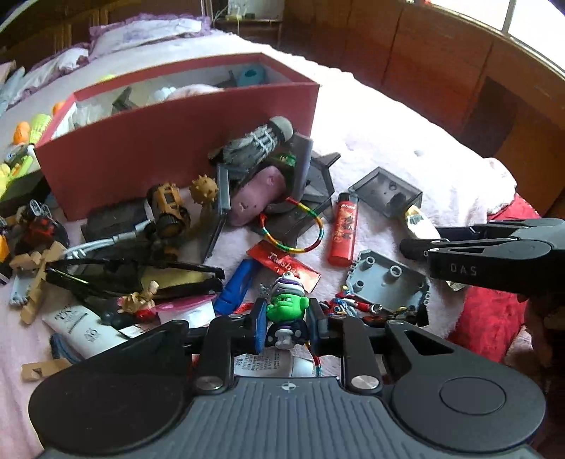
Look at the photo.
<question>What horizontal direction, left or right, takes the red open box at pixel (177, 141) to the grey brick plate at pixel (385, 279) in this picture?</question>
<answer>right</answer>
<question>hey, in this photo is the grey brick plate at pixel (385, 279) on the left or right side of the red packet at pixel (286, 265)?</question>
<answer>right</answer>
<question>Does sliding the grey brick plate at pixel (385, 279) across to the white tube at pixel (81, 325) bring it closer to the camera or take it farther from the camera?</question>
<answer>closer</answer>
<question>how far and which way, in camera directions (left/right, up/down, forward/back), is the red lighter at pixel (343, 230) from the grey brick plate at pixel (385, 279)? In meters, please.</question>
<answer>0.031 meters left, 0.040 meters up and 0.020 meters forward</answer>
